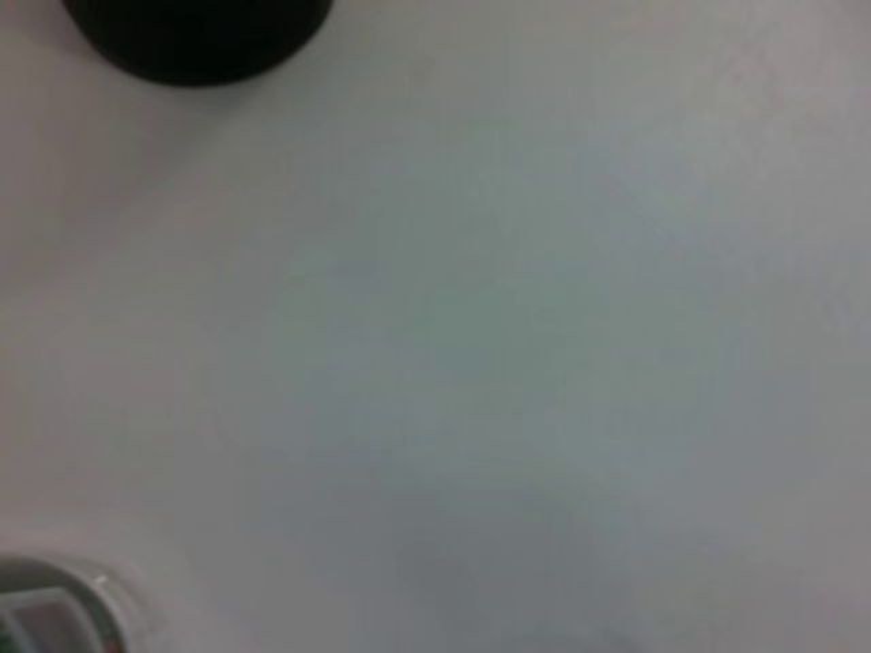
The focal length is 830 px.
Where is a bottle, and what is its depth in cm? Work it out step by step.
Pixel: (168, 41)
Opposite edges: (91, 42), (305, 42)
Apparent span = 305 − 91 = 214 px
Real span ≈ 5.6 cm
Distance from the camera = focal length × real span / apparent span = 830 × 5.6 / 214 = 21.7 cm
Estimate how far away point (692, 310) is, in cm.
21.9
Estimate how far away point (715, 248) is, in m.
0.22
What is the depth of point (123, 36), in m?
0.21
